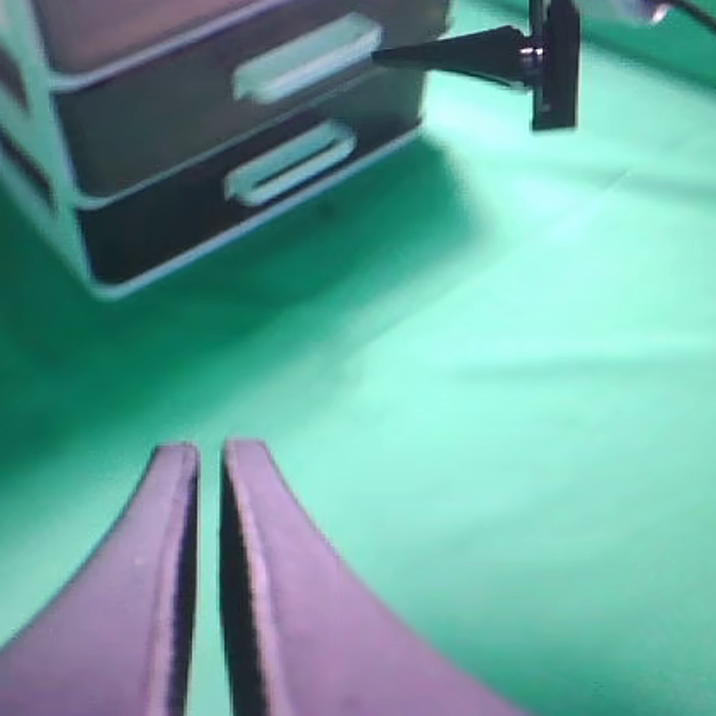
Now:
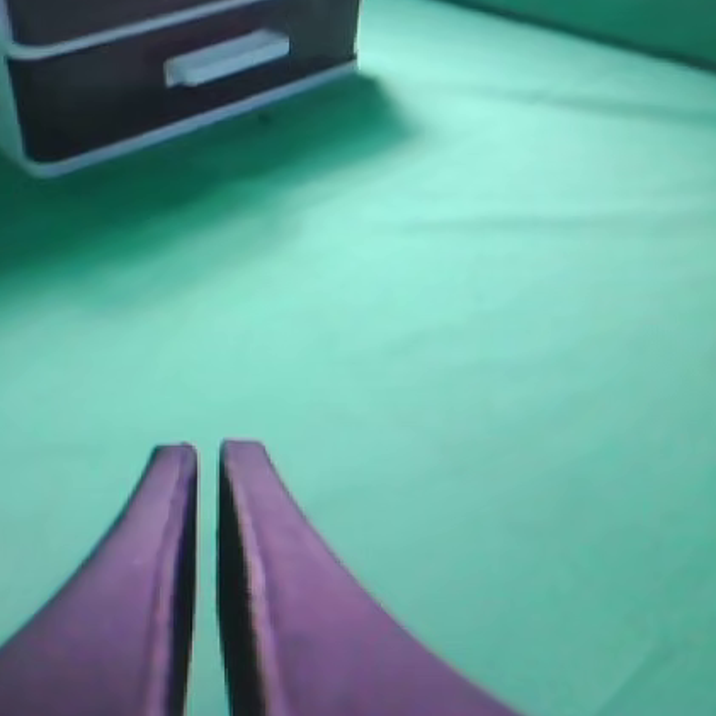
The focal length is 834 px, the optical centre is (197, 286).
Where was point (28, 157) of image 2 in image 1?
[93, 279]
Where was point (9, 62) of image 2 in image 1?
[75, 209]
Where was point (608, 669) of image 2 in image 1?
out of view
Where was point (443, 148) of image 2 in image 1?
[511, 253]
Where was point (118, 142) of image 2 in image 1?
[181, 251]
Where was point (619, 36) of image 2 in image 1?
[708, 84]
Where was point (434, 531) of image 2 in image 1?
out of view
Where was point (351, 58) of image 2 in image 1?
[417, 123]
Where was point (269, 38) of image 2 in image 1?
[333, 136]
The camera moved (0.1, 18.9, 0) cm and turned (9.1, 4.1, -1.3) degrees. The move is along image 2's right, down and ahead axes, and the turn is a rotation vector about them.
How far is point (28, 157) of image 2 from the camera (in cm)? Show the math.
Same point in image 1: (93, 279)
Lens distortion: small
Corrected for the turn = (93, 279) rotated by (-9.1, -4.1, 1.3) degrees = (29, 410)
Parallax in y = 410 − 157 = 253 px
Pixels from centre = 410 − 286 = 124 px
Depth = (focal length × move down − pixels from centre × move ahead) / parallax = (834 × 18.9 − 124 × 0) / 253 = (15762.6 − 0) / 253 = 15762.6 / 253 = 62.3 cm
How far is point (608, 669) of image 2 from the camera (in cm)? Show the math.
Same point in image 1: out of view, so can't triangulate
Depth by eye ≈ 31.7 cm
